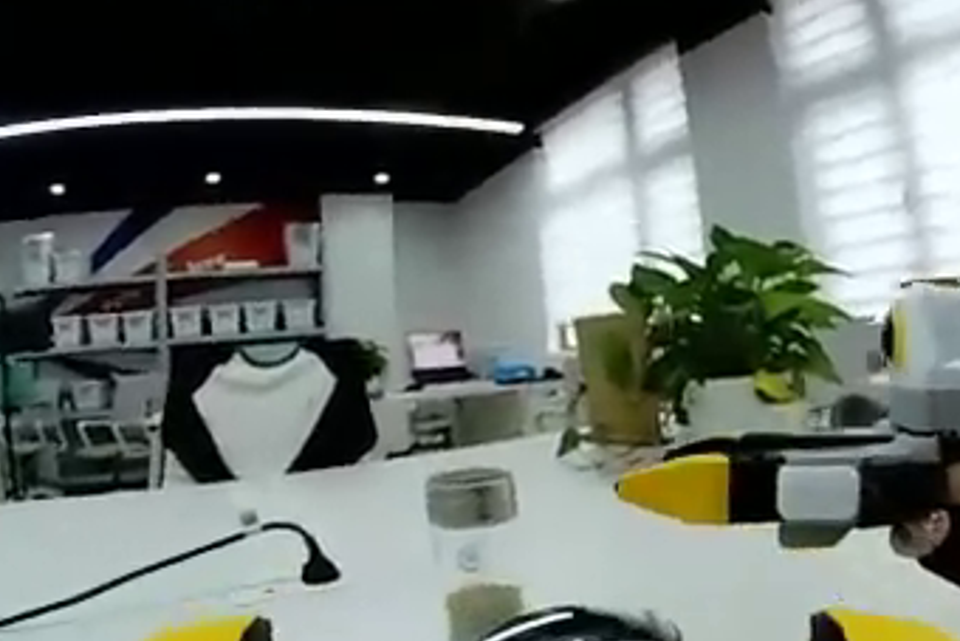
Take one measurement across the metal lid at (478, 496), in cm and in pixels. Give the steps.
True span ≈ 5.1 cm
Endpoints: (427, 496), (515, 496)
Span in the image = 515 − 427 = 88 px
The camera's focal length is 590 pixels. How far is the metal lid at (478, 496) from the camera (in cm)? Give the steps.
Depth = focal length × true span ÷ span in the image = 590 × 5.1 ÷ 88 = 34.2 cm
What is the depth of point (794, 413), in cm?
82.8
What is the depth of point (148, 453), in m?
3.411
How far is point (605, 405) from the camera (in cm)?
110.2
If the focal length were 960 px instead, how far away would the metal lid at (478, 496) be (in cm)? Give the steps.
Depth = focal length × true span ÷ span in the image = 960 × 5.1 ÷ 88 = 55.6 cm
